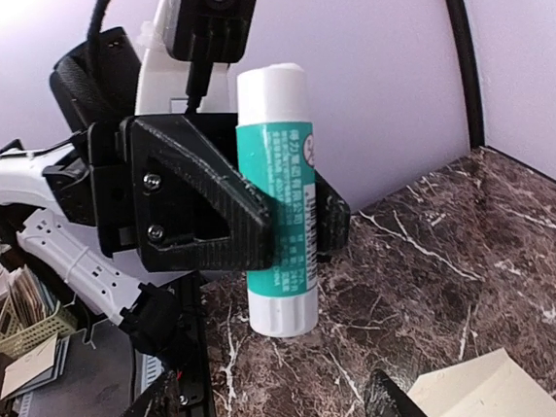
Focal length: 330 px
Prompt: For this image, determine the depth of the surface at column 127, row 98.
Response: around 187 mm

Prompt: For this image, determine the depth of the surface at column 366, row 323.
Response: around 439 mm

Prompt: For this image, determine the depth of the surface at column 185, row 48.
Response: around 128 mm

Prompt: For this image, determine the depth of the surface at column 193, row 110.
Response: around 156 mm

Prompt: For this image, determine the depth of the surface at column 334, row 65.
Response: around 556 mm

